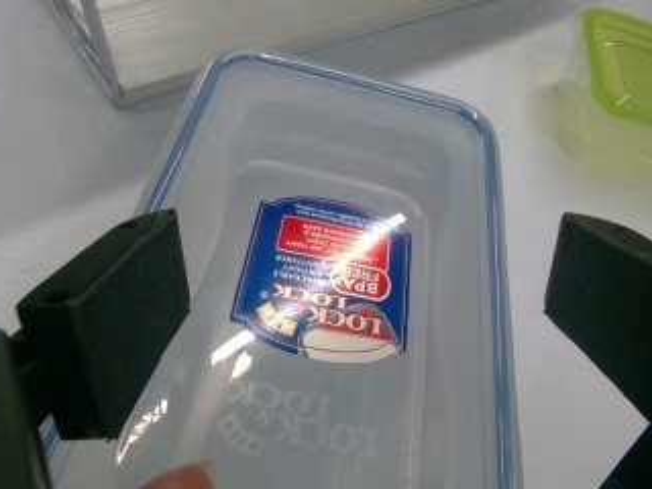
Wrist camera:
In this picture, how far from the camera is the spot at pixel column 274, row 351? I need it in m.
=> 0.123 metres
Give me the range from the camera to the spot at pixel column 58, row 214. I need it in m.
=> 0.207 metres
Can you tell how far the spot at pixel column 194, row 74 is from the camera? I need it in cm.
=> 25.2 centimetres
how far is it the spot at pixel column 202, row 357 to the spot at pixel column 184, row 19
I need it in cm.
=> 23.4 centimetres
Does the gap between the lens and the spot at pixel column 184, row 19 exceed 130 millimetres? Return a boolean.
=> true
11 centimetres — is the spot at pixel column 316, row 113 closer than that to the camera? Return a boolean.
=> false
